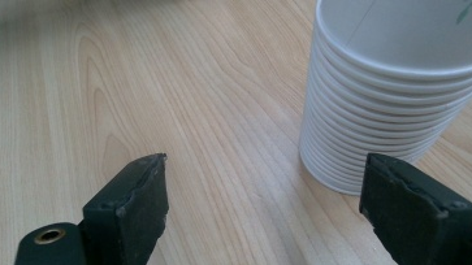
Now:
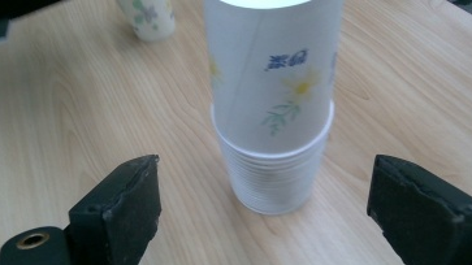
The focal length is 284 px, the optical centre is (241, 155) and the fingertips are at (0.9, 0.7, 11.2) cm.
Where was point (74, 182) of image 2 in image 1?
[99, 145]
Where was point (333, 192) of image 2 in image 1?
[441, 171]
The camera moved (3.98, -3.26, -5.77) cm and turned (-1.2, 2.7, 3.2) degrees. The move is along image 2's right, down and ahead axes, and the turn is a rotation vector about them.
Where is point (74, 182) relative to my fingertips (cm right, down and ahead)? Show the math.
In image 1: (99, 145)
Lens distortion: small
With the camera's turn undone = (99, 145) rotated by (1.2, -2.7, -3.2) degrees = (81, 147)
Shift in y = 147 - 182 = -35 px
Pixels from centre = 147 - 155 = -8 px
Depth = (focal length × move down - pixels from centre × move ahead) / shift = (284 × (-3.26) - (-8) × (-5.77)) / (-35) = (-925.84 - 46.16) / (-35) = -972 / (-35) = 27.8 cm
Right of the camera ≈ -16.5 cm
Down from the camera ≈ 2.7 cm
Offset = (right, down, depth) - fingertips = (-16.5, 2.7, 27.8) - (0.9, 0.7, 11.2) = (-17.4, 2.0, 16.6) cm
Would the fingertips close on that exact spot? no
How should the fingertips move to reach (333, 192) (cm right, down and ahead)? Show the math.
In image 1: (441, 171)
Lens distortion: small
With the camera's turn undone = (441, 171) rotated by (1.2, -2.7, -3.2) degrees = (422, 154)
Shift in x = 422 - 333 = 89 px
Pixels from centre = 422 - 241 = 181 px
Depth = (focal length × move right - pixels from centre × move ahead) / shift = (284 × 3.98 - 181 × (-5.77)) / 89 = (1130.32 - (-1044.37)) / 89 = 2174.69 / 89 = 24.4 cm
Right of the camera = (x - centre x) × depth / focal length = (333 - 241) × 24.4 / 284 = 7.9 cm
Down from the camera = (y - centre y) × depth / focal length = (192 - 155) × 24.4 / 284 = 3.2 cm
Offset = (right, down, depth) - fingertips = (7.9, 3.2, 24.4) - (0.9, 0.7, 11.2) = (7.0, 2.5, 13.2) cm
Would the fingertips close on that exact spot? no
